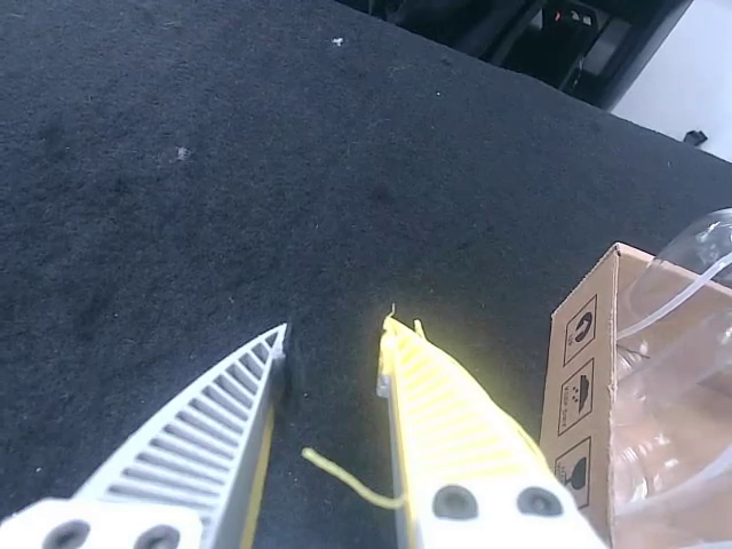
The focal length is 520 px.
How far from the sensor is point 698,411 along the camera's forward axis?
233mm

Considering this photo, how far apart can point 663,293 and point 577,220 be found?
0.121m

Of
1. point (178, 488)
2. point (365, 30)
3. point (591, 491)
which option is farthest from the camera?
point (365, 30)

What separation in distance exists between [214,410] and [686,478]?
20.3 cm

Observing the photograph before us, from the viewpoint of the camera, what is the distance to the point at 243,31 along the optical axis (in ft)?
1.136

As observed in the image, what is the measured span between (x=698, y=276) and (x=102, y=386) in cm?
20.6

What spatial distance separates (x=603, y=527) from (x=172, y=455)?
12.0 centimetres

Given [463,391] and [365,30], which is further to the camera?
[365,30]

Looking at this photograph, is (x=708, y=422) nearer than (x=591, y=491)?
No

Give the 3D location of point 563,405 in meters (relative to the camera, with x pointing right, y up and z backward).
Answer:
(0.081, -0.053, -0.201)

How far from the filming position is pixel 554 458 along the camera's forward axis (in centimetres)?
19.1

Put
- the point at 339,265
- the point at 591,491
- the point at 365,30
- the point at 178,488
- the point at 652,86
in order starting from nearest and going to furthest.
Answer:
the point at 178,488
the point at 591,491
the point at 339,265
the point at 365,30
the point at 652,86

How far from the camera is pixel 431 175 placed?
29.7 cm

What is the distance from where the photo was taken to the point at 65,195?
230 millimetres

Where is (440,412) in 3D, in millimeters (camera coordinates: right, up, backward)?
(17, -28, -100)

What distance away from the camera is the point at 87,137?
254 millimetres

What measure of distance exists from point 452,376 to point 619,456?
142 millimetres

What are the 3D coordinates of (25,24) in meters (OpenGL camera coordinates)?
(-0.190, 0.142, -0.302)

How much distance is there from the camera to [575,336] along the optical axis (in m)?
0.216

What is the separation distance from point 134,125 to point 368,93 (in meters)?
0.145

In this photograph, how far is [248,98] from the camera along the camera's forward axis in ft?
0.992

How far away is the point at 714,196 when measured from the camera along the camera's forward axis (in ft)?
1.137

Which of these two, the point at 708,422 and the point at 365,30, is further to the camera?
the point at 365,30
